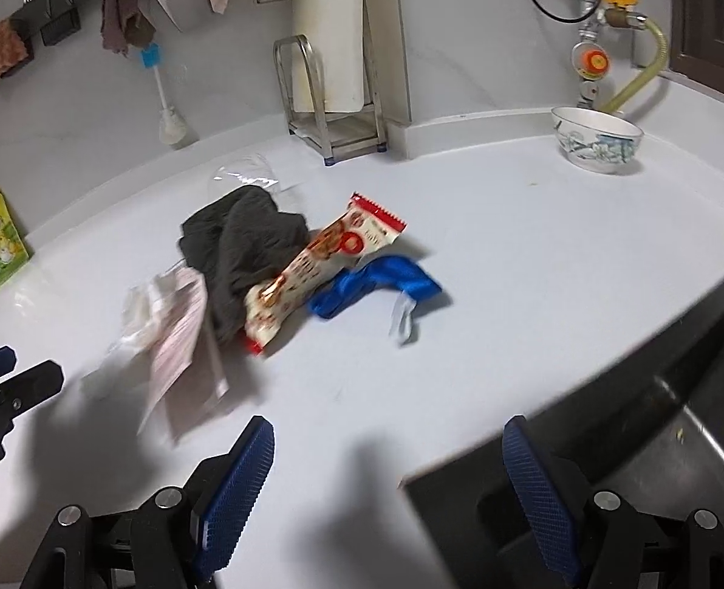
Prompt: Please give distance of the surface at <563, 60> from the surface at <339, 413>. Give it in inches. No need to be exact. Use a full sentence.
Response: The segment joining the surface at <563, 60> and the surface at <339, 413> has a length of 22 inches.

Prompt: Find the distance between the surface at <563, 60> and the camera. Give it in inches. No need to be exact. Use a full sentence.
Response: The surface at <563, 60> appears at a camera distance of 16 inches.

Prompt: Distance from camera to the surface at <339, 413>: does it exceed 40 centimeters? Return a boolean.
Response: False

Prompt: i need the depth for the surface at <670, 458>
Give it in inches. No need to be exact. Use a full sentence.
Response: From the lens, the surface at <670, 458> is about 11 inches away.

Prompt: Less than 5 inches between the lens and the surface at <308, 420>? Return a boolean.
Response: False

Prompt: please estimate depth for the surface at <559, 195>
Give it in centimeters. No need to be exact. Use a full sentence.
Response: The camera sees the surface at <559, 195> at a depth of 32 centimeters.

